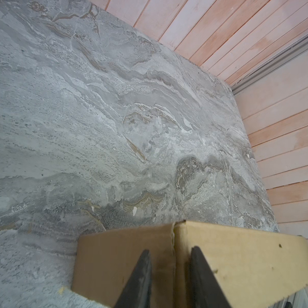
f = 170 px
(1) How far forward is the box near column 236, row 256, measured from the fingertips along where the gripper points?
Solution: 0.021 metres
(2) what sideways move puts the gripper in line with the box near column 236, row 256?
Solution: 0.049 metres right
